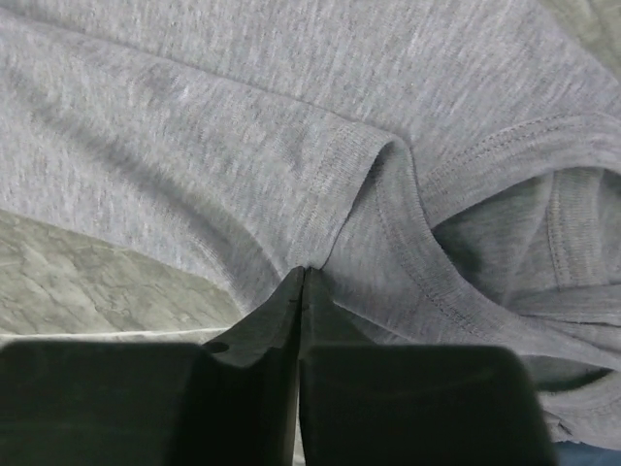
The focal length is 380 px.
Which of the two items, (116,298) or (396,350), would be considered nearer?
(396,350)

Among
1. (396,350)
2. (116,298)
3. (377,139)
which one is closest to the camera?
(396,350)

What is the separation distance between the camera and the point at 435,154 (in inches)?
4.93

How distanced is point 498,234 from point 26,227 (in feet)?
0.639

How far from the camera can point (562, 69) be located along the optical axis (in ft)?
0.364

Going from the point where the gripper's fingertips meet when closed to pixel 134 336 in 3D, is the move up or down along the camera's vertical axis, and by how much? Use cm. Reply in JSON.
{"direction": "down", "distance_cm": 3.3}

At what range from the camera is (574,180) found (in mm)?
125

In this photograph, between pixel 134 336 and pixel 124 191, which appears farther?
pixel 134 336

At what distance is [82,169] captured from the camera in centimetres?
14.5

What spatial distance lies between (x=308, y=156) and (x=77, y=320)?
14.6 centimetres

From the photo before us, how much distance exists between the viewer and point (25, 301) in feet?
0.606

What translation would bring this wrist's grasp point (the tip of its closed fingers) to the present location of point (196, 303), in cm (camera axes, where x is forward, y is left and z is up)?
(2.5, 5.0, -1.5)

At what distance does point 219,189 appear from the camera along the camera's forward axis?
143 mm

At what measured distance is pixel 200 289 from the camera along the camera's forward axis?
0.560 ft

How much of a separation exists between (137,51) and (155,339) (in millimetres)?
129

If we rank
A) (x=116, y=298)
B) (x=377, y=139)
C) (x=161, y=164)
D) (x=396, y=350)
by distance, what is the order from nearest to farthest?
(x=396, y=350)
(x=377, y=139)
(x=161, y=164)
(x=116, y=298)

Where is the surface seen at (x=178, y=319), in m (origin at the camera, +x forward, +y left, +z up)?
(0.179, 0.066, -0.042)

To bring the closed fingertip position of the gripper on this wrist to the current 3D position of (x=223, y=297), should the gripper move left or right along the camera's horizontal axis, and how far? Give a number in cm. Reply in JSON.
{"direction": "left", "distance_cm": 3.7}

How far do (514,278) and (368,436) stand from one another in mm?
129

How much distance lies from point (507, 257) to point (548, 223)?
18 millimetres

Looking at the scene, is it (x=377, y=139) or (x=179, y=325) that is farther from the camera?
(x=179, y=325)

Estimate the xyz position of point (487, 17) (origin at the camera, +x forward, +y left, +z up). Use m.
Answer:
(0.110, -0.049, 0.062)

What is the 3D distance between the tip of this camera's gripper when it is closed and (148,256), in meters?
0.071

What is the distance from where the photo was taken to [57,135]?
0.469 ft

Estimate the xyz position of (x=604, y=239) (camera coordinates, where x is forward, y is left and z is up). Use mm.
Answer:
(130, -99, -3)

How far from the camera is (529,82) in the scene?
113 millimetres

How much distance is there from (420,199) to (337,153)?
0.105ft
